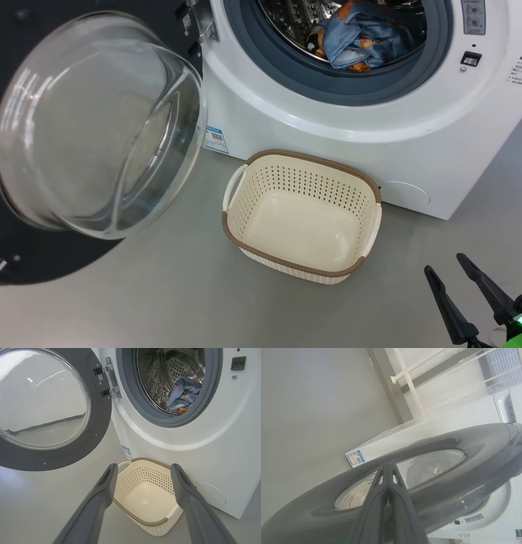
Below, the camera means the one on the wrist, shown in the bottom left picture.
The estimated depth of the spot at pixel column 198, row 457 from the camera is 0.359 meters.
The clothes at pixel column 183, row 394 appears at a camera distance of 0.400 meters.
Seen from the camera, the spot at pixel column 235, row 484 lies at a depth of 0.311 meters.
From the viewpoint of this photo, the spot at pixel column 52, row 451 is 0.477 meters away.
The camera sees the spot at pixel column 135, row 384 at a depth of 0.471 meters.
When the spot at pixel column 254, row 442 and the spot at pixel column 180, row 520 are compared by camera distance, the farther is the spot at pixel column 180, row 520.
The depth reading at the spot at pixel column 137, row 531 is 0.446 meters.
